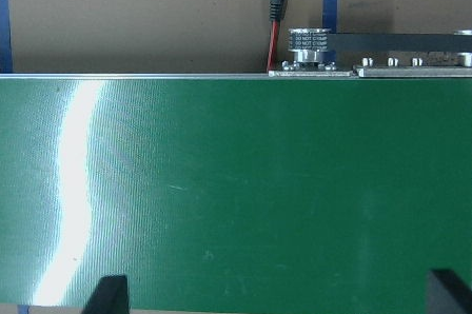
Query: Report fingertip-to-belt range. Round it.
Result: 15 cm
